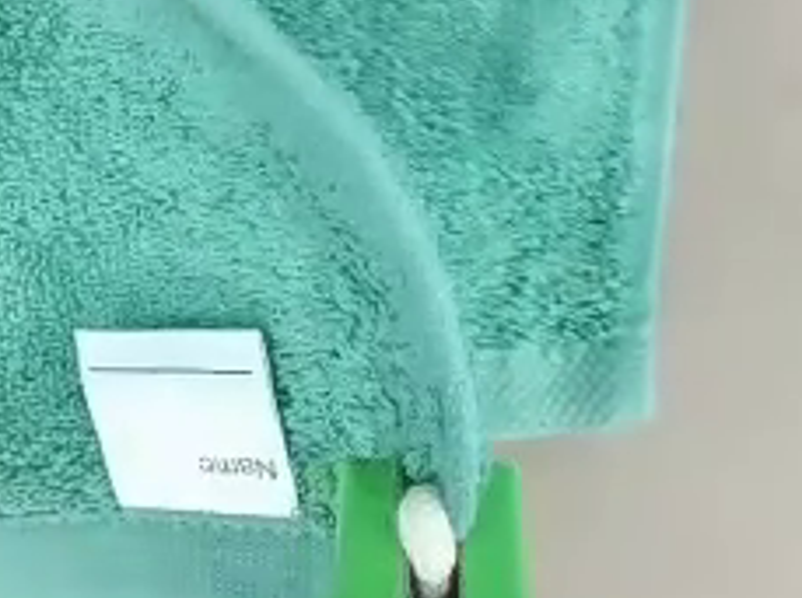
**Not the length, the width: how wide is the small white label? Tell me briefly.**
The span of the small white label from edge to edge is 31 millimetres.

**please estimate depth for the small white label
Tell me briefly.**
In camera coordinates, the small white label has a depth of 209 millimetres.

